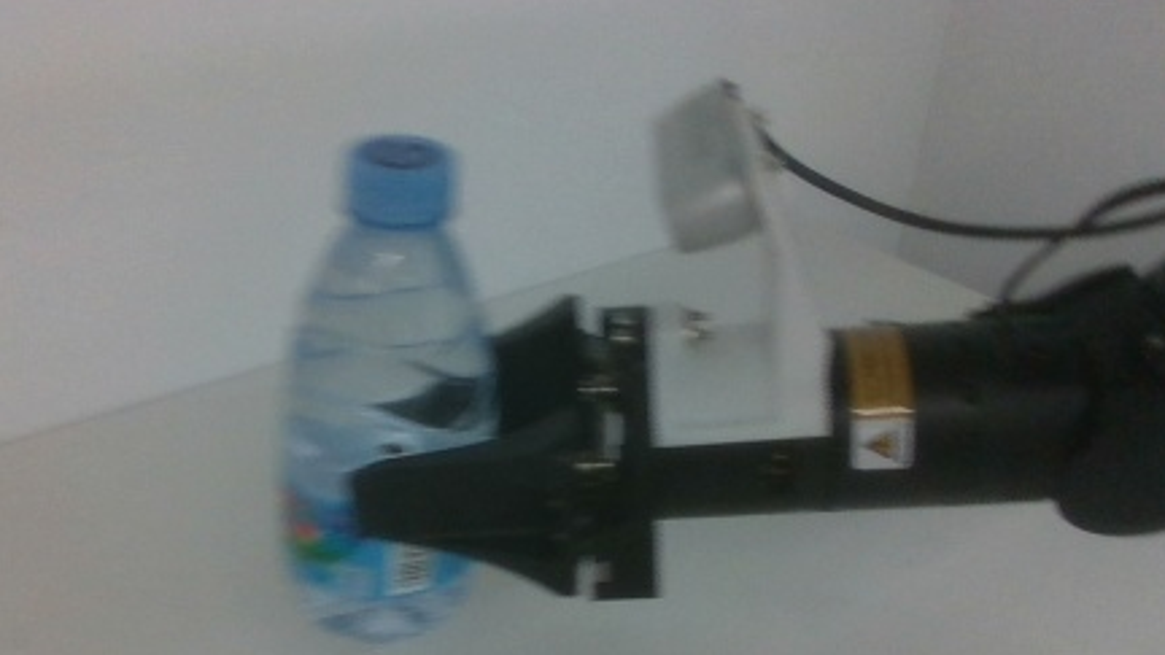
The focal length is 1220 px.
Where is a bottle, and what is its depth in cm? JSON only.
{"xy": [378, 421], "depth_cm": 34.9}
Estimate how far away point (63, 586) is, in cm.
53.5
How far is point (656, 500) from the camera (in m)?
0.336
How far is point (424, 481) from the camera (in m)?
0.331
